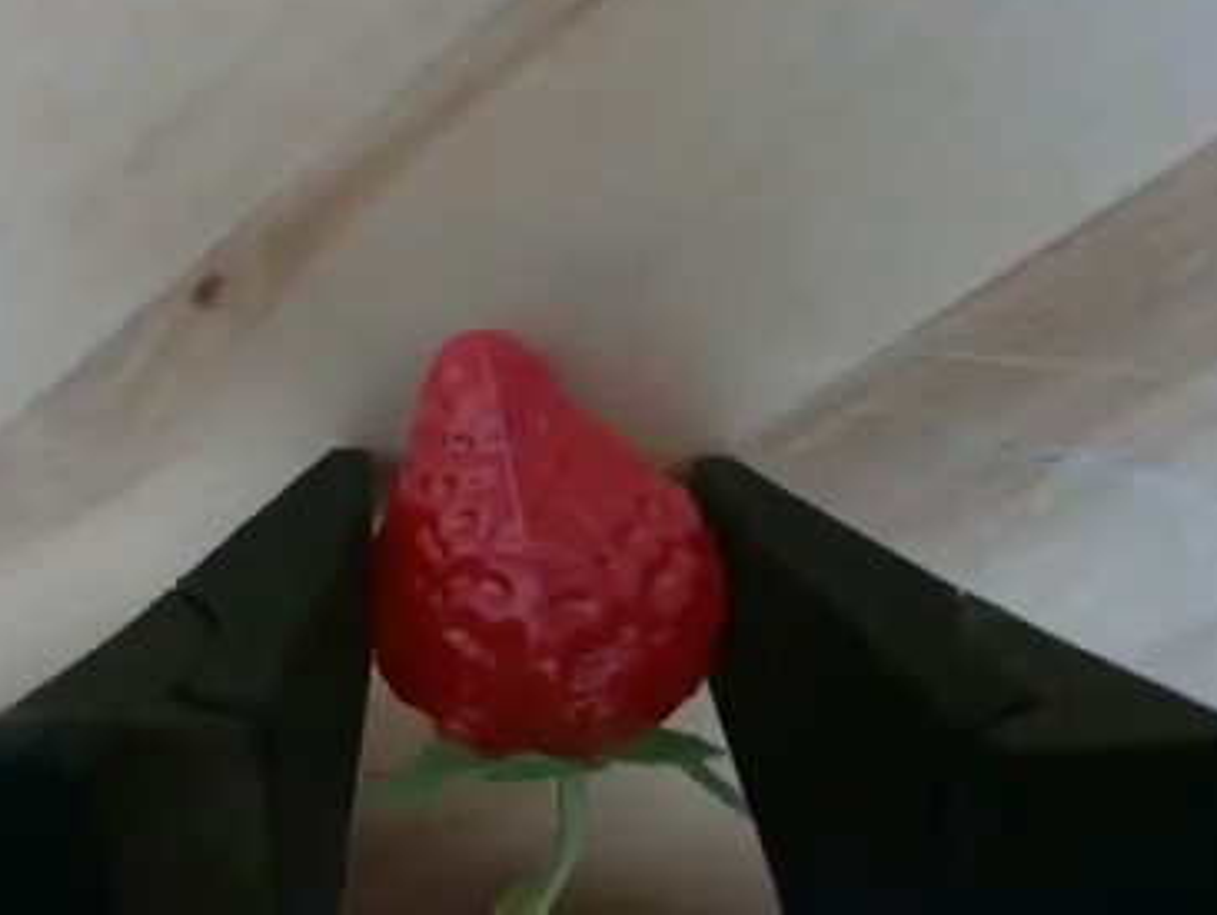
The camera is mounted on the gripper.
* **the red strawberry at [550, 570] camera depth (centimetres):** 8.0
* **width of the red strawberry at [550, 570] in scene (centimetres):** 2.8
